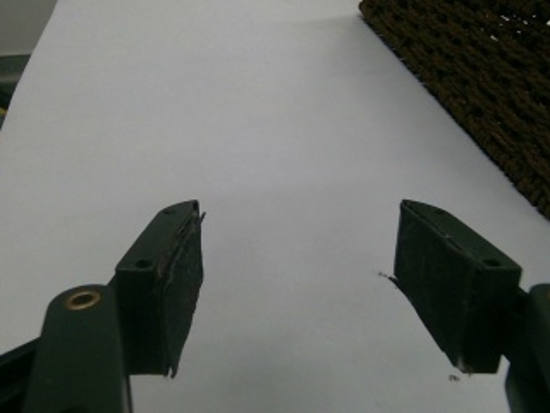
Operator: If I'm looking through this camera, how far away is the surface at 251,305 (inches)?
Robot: Looks like 6.0 inches.
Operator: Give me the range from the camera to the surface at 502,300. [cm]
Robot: Estimated at 7.4 centimetres.
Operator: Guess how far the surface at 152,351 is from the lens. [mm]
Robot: Looks like 71 millimetres.
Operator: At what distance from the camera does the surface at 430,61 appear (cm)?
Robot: The depth is 25.6 centimetres.
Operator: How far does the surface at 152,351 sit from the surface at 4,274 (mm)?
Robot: roughly 124 millimetres
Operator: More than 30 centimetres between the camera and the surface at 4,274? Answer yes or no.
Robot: No.
